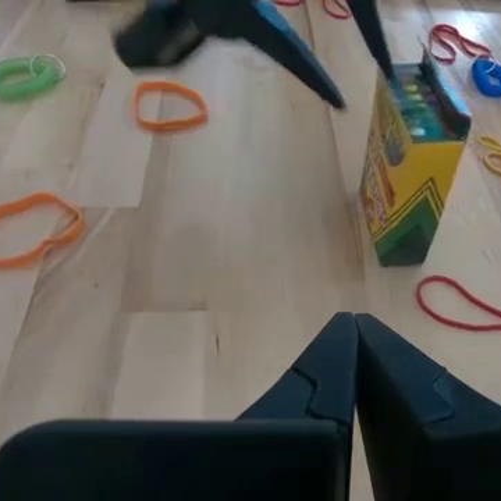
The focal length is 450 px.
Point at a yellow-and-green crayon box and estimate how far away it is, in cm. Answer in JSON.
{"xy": [419, 132], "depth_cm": 21.0}
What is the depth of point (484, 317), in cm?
26.7
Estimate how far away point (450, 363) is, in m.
0.244
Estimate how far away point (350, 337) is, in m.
0.089
